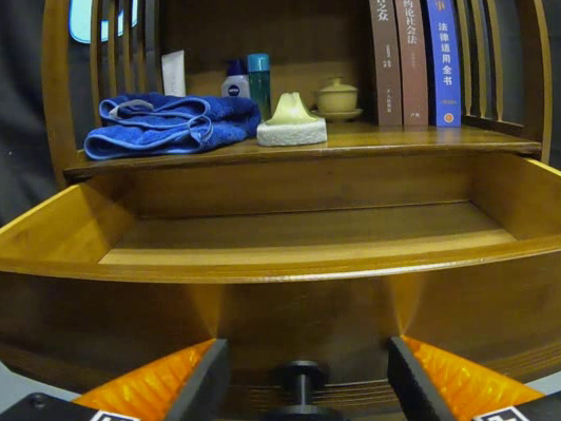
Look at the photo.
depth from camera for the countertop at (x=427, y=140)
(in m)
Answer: 0.324 metres
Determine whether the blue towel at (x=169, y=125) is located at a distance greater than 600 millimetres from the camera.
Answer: no
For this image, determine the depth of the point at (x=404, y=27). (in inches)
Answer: 16.2 inches
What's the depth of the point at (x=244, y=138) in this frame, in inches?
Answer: 16.2 inches
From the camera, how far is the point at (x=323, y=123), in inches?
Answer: 13.3 inches
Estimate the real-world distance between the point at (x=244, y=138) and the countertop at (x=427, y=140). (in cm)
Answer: 21.4 centimetres
